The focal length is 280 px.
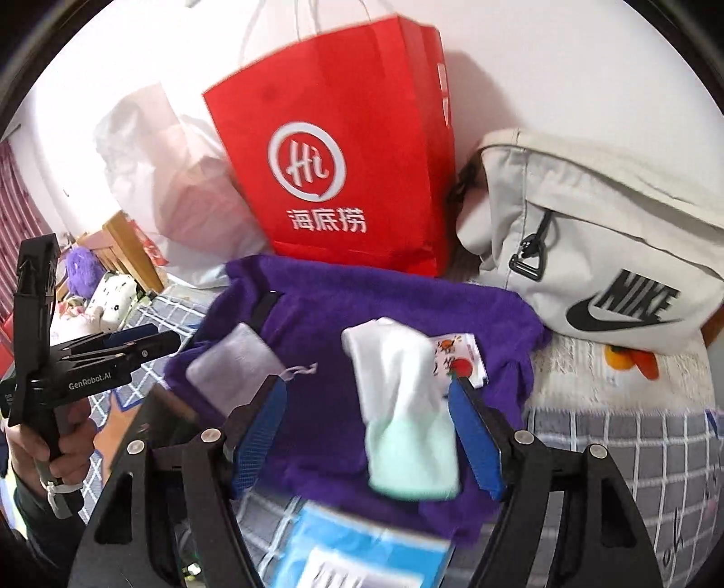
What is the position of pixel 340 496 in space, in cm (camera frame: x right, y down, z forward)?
(-1.8, 12.3, 15.0)

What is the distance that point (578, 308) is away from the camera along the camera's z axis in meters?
0.194

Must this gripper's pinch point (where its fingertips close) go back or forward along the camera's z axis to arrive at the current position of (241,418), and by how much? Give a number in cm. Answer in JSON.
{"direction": "back", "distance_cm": 5.1}

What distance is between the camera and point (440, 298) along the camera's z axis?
26.1 centimetres

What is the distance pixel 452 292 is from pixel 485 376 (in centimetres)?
8.5

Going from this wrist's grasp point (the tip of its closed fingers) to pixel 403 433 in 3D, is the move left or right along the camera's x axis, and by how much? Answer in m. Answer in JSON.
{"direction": "right", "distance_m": 0.022}

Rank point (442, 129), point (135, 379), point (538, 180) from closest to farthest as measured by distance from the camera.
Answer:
point (538, 180)
point (442, 129)
point (135, 379)

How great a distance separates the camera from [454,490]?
149 millimetres

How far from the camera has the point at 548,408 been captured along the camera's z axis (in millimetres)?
188

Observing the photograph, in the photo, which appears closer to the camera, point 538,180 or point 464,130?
point 538,180

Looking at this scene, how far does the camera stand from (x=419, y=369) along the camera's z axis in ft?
0.580

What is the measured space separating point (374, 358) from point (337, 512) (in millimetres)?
102

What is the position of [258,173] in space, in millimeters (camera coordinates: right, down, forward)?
(-119, -146, 261)

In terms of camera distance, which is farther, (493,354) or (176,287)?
(176,287)

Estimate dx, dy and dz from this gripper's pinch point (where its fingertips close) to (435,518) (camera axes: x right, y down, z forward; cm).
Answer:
(4.0, 9.3, 0.3)

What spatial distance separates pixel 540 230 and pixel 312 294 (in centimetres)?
24.9

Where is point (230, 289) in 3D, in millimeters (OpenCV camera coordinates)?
(-174, -24, 323)

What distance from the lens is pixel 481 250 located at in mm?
251

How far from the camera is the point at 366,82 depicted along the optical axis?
156 millimetres

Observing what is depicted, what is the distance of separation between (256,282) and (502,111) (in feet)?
1.182

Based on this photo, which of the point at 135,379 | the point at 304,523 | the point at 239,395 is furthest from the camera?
the point at 135,379

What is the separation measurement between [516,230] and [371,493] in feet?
0.782

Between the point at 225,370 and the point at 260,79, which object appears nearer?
the point at 260,79

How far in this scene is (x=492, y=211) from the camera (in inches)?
8.58

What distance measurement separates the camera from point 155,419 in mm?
181

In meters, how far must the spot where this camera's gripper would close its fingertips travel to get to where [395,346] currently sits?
0.059
